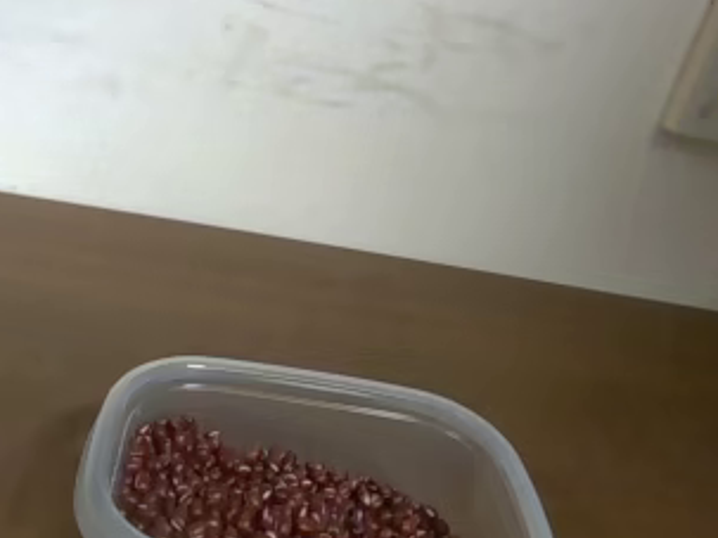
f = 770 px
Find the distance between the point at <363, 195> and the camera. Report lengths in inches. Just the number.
24.5
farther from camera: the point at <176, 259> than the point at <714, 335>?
no
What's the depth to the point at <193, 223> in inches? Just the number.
24.3
